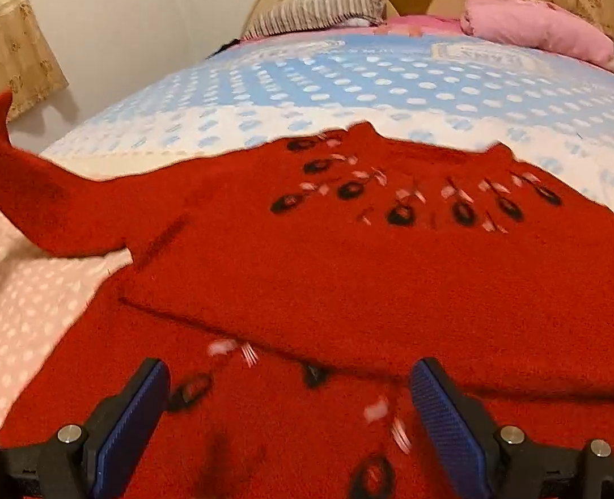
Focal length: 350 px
How much is the distance from point (392, 342) to point (319, 1)? In metres, please.
Answer:
1.512
How far is point (194, 75) from where the picture was taken? In metres, please.
Answer:
0.881
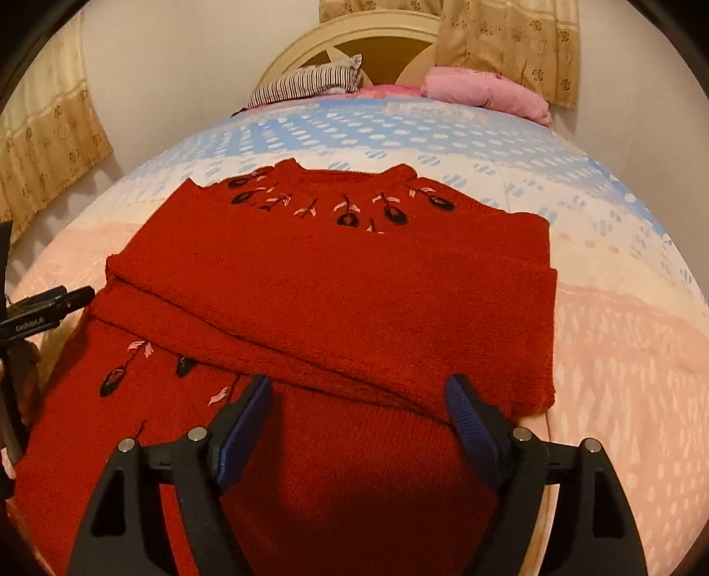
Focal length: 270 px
How much is the distance from point (485, 341) to point (411, 435)? In metres, please.
Answer:
0.056
How far is point (485, 341) from where the picture was taken? In metres, please.
Answer:
0.121
